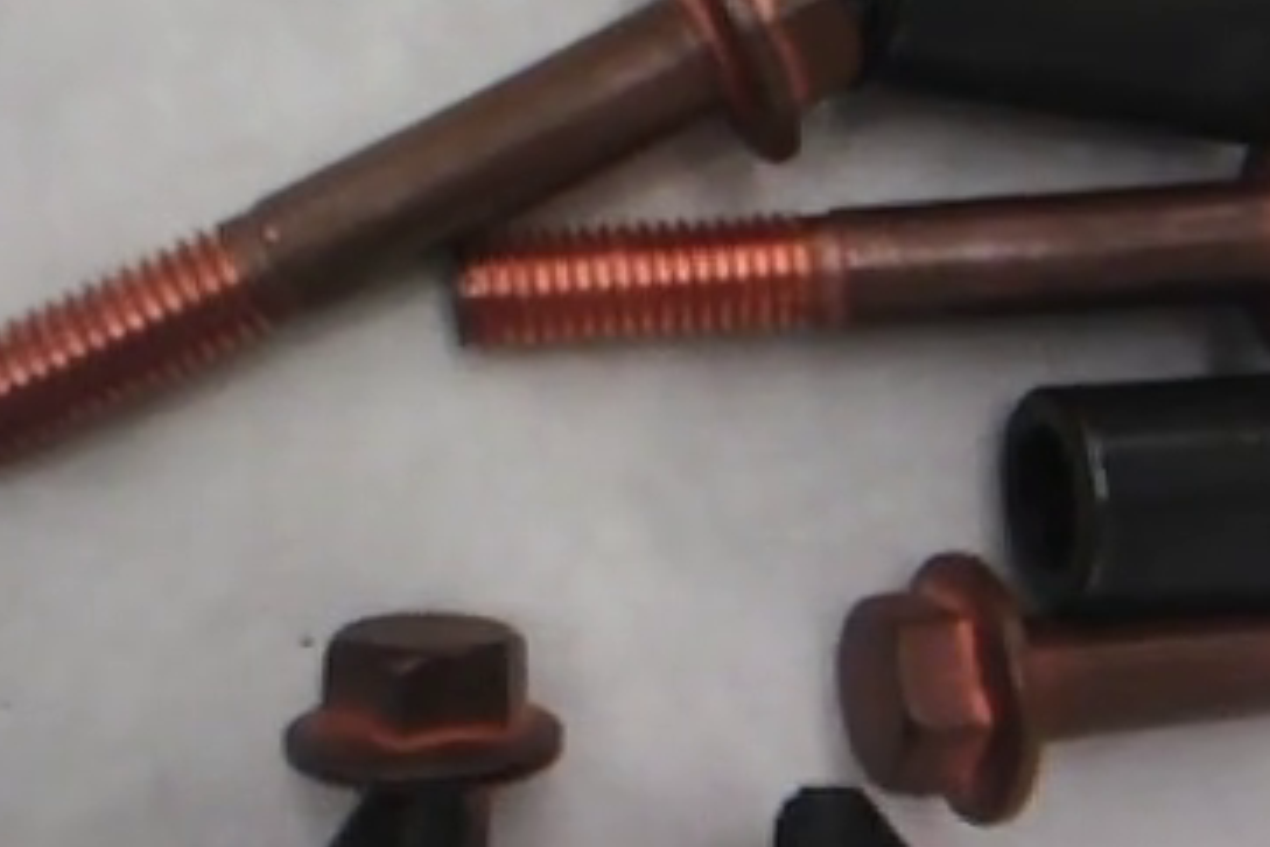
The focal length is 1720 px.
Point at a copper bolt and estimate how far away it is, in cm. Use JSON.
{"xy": [963, 687], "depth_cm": 12.6}
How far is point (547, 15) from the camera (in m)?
0.13
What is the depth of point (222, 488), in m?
0.13
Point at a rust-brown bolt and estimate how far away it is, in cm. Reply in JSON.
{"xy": [425, 694], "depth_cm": 11.9}
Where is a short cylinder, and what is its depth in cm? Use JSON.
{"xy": [1233, 488], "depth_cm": 12.8}
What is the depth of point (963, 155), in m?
0.14
